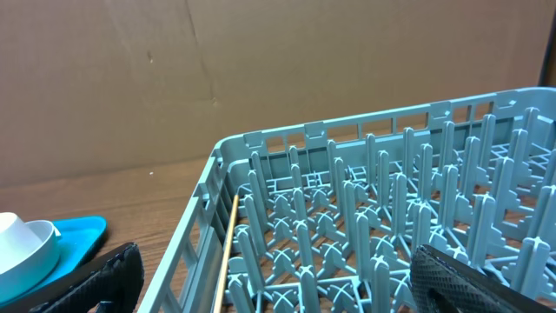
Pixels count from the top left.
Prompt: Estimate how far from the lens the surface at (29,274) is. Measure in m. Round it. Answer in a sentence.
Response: The surface at (29,274) lies at roughly 0.35 meters from the camera.

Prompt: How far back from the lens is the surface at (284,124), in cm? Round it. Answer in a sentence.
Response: Looking through the camera, the surface at (284,124) is about 62 centimeters away.

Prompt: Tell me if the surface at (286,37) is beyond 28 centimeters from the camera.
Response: yes

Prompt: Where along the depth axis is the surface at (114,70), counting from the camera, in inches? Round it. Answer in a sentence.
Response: The surface at (114,70) sits 22 inches from the camera.

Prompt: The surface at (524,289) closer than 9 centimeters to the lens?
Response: no

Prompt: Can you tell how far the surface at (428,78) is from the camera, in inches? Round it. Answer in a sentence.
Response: The z-distance from the camera to the surface at (428,78) is 23 inches.

